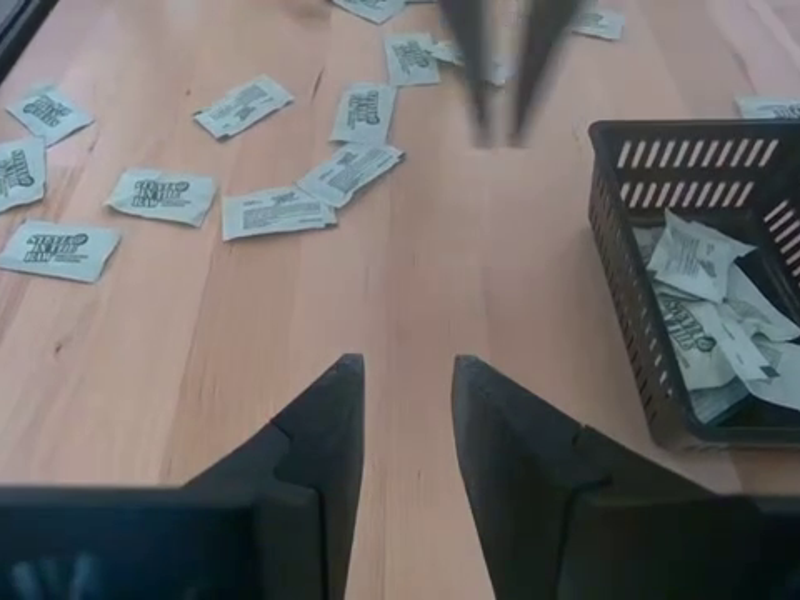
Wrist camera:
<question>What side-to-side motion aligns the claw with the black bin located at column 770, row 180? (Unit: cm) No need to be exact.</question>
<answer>right: 20 centimetres</answer>
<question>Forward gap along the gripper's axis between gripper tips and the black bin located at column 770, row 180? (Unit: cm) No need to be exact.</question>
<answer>18 centimetres</answer>
